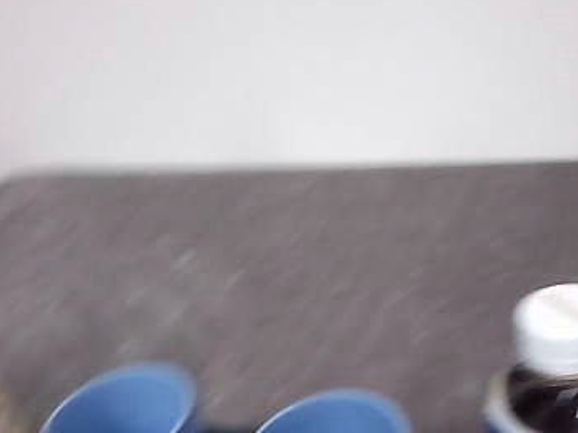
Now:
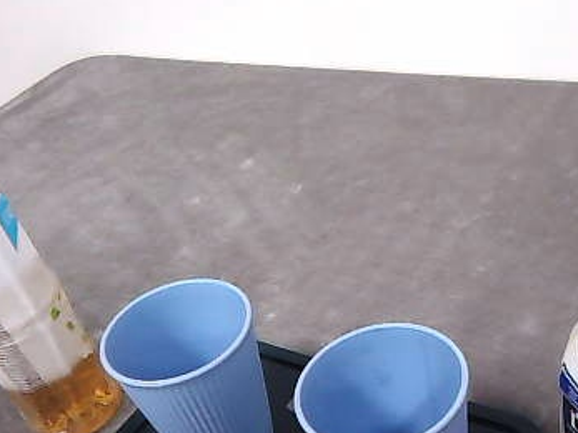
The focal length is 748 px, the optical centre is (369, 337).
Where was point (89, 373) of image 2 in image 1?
out of view
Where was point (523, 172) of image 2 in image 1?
[450, 246]
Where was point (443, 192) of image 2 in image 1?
[377, 270]
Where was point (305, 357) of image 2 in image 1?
out of view
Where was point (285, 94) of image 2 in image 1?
[219, 189]
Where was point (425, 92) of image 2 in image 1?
[353, 179]
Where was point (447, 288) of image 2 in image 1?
[387, 360]
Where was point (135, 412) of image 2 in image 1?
out of view
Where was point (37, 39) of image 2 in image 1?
out of view
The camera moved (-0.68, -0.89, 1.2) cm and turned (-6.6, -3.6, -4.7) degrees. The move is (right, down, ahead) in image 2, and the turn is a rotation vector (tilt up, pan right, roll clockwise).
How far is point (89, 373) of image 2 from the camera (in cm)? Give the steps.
Same point in image 1: out of view, so can't triangulate
Depth by eye ≈ 49.2 cm
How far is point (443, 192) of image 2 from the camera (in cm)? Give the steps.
Same point in image 1: (377, 270)
Lens distortion: small
Without the rotation = (377, 270) rotated by (6.6, 3.6, 4.7) degrees = (434, 184)
Disparity in x = 434 − 443 = -9 px, too small to triangulate
Depth by eye ≈ 64.2 cm
